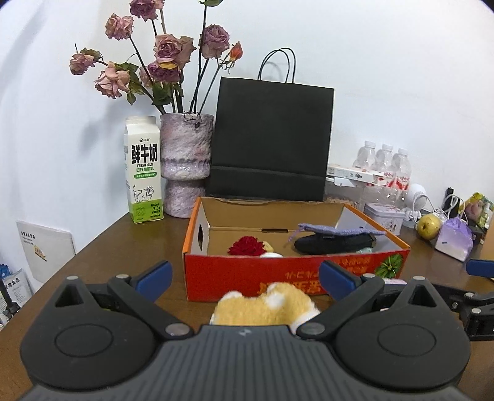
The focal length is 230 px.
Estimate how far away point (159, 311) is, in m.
0.068
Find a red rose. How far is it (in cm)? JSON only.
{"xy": [247, 245], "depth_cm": 35.5}
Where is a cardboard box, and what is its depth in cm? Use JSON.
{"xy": [218, 221], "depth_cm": 47.3}
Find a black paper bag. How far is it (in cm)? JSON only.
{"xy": [270, 145], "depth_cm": 47.9}
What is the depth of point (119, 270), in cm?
30.6
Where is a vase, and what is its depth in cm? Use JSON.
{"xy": [186, 134], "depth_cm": 45.8}
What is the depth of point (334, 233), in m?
0.308
